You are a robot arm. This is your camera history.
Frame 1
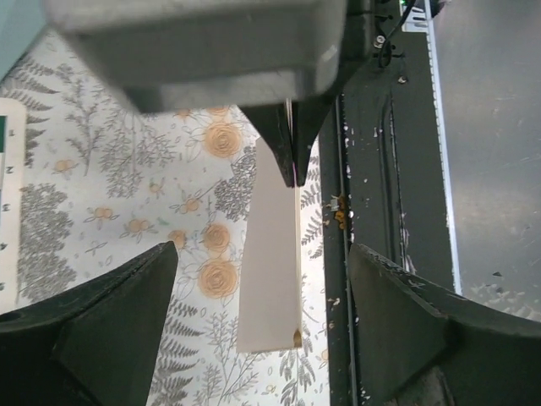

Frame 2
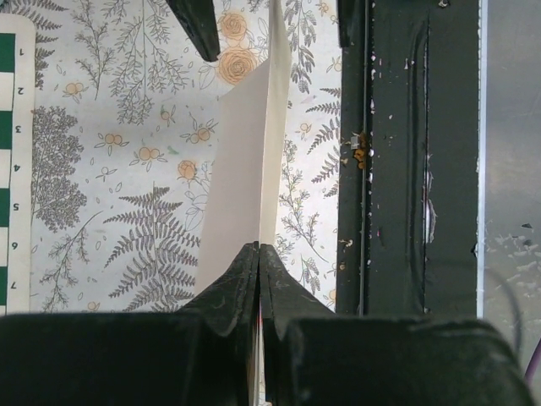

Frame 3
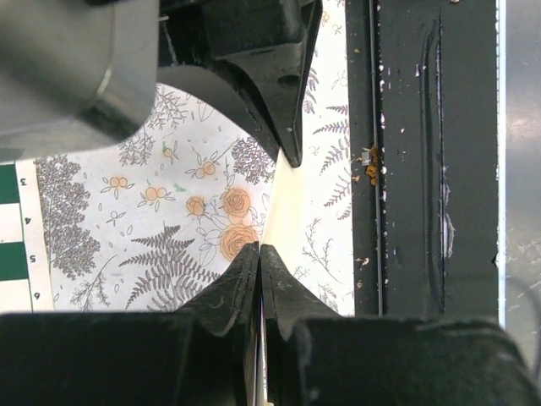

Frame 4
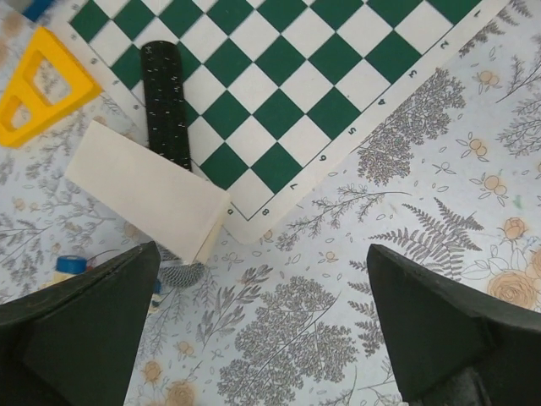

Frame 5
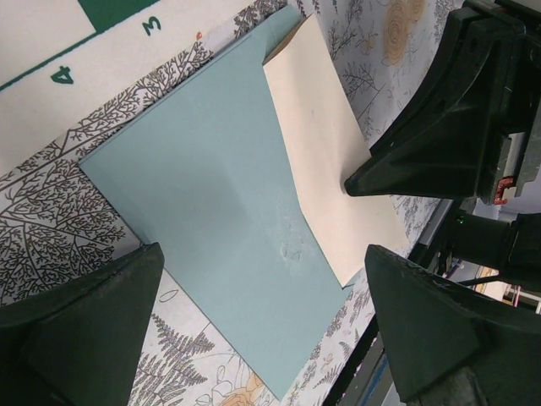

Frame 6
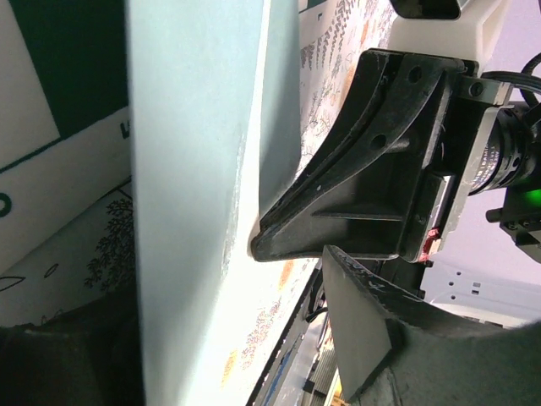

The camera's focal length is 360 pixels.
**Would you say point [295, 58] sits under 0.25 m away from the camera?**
Yes.

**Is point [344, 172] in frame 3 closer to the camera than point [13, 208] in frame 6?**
No.

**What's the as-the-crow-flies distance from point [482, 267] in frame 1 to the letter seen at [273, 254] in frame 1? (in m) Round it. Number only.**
0.31

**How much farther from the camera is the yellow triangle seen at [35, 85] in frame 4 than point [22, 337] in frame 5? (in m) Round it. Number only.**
0.33

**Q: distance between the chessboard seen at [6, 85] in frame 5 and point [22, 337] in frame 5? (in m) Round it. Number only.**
0.07

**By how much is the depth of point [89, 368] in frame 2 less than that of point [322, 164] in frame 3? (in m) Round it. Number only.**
0.33

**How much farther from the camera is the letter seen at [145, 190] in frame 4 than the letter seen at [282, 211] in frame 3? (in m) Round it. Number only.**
0.14

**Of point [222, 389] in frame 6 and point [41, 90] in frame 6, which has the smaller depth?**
point [41, 90] in frame 6

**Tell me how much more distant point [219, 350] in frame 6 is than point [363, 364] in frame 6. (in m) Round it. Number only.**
0.13

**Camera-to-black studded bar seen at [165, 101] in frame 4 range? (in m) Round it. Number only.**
0.34

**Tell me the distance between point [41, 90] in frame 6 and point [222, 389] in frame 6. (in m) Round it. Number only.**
0.23

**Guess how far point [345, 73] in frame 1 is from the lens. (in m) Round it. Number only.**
0.12

